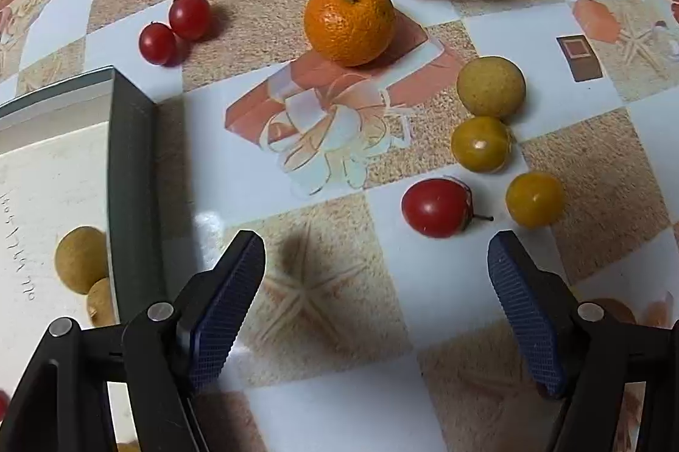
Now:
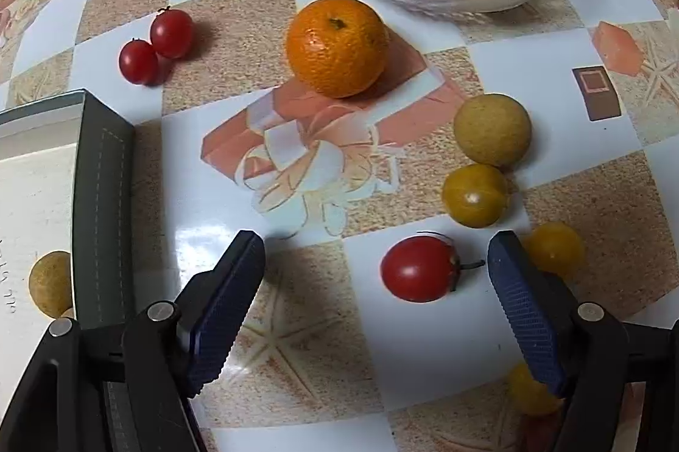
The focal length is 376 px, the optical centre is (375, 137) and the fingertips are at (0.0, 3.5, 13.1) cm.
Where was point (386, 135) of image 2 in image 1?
[397, 98]
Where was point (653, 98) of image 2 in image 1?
[631, 62]
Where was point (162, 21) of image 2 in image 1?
[180, 5]
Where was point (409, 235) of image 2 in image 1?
[425, 177]
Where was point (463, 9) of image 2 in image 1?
out of view
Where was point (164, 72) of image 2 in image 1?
[182, 52]
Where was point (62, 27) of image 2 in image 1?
[71, 18]
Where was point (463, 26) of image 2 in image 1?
[457, 3]
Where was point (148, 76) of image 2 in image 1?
[168, 56]
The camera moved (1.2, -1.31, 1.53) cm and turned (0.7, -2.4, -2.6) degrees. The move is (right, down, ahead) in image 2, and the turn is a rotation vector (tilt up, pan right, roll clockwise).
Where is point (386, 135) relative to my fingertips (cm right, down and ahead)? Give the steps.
Same point in image 1: (397, 98)
Lens distortion: small
Without the rotation = (397, 98) rotated by (-0.7, 2.4, 2.6) degrees = (414, 104)
Disparity in y = 104 - 135 = -31 px
Pixels from centre = 104 - 137 = -33 px
Depth = (focal length × move down - pixels from centre × move ahead) / disparity = (376 × (-1.31) - (-33) × 1.53) / (-31) = (-492.56 - (-50.49)) / (-31) = -442.07 / (-31) = 14.3 cm
Right of the camera = (x - centre x) × depth / focal length = (386 - 375) × 14.3 / 376 = 0.4 cm
Down from the camera = (y - centre y) × depth / focal length = (135 - 137) × 14.3 / 376 = -0.1 cm
From the fingertips = (right, down, depth) - fingertips = (0.4, -0.1, 14.3) - (0.0, 3.5, 13.1) = (0.4, -3.6, 1.2) cm
Between the fingers? no
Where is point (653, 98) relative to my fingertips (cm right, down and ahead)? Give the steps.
Same point in image 1: (631, 62)
Lens distortion: too large to triangulate
Estimated depth ≈ 14.3 cm
Right of the camera ≈ 13.2 cm
Down from the camera ≈ -1.9 cm
From the fingertips = (right, down, depth) - fingertips = (13.2, -1.9, 14.3) - (0.0, 3.5, 13.1) = (13.2, -5.4, 1.2) cm
Between the fingers? no
